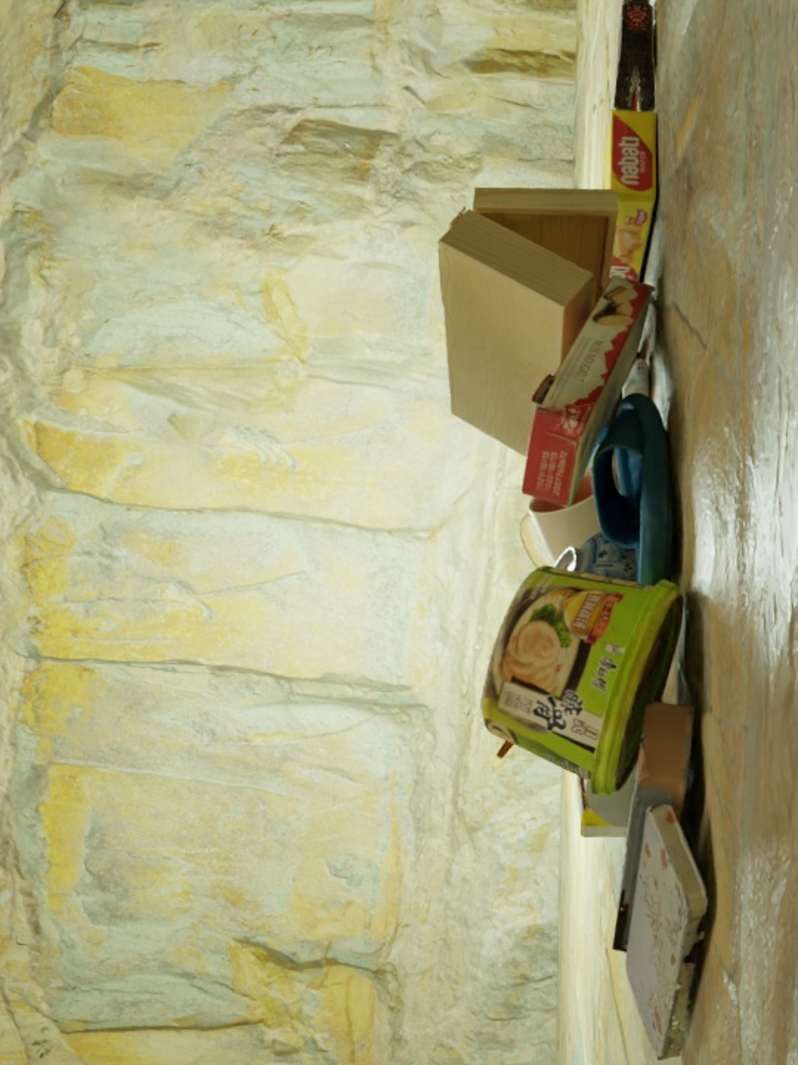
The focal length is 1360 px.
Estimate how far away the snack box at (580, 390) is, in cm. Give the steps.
Endpoints: (627, 279), (534, 501)
Physical size ≈ 18.8 cm
Apparent size = √((627 − 534)² + (501 − 279)²) = 241 px
Distance = focal length × physical size ÷ apparent size = 1360 × 18.8 ÷ 241 = 106.1 cm
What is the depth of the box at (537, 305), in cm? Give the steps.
Endpoints: (608, 189), (491, 437)
Physical size ≈ 24.4 cm
Apparent size = √((608 − 491)² + (437 − 189)²) = 274 px
Distance = focal length × physical size ÷ apparent size = 1360 × 24.4 ÷ 274 = 121.1 cm
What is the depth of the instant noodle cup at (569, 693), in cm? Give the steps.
Endpoints: (666, 580), (589, 792)
Physical size ≈ 14.8 cm
Apparent size = √((666 − 589)² + (792 − 580)²) = 226 px
Distance = focal length × physical size ÷ apparent size = 1360 × 14.8 ÷ 226 = 89.1 cm
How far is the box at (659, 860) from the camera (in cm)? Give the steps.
Endpoints: (691, 708), (650, 1046)
Physical size ≈ 21.9 cm
Apparent size = √((691 − 650)² + (1046 − 708)²) = 340 px
Distance = focal length × physical size ÷ apparent size = 1360 × 21.9 ÷ 340 = 87.6 cm
